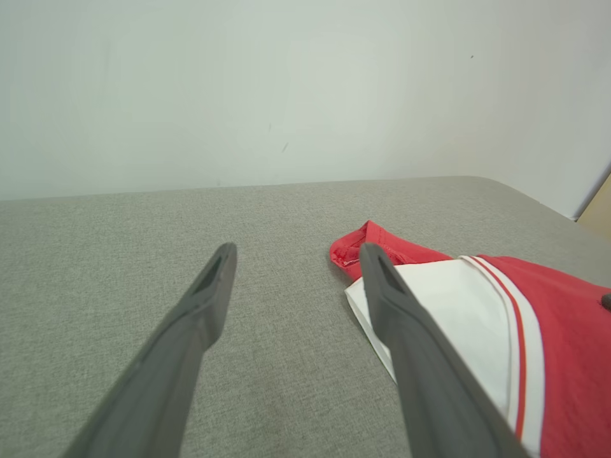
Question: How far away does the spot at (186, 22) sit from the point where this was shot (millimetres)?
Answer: 387 millimetres

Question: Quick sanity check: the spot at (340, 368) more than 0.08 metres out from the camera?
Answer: yes

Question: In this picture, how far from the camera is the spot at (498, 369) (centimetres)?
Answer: 18.3 centimetres

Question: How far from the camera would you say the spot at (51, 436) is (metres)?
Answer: 0.134 metres

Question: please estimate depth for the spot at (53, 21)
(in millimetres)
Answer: 331 millimetres

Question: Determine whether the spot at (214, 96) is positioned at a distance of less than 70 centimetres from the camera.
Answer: yes

